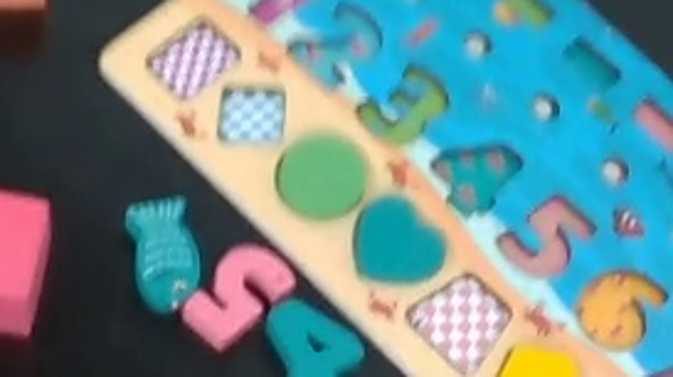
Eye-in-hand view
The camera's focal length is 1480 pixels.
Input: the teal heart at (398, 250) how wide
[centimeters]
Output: 3.6 cm.
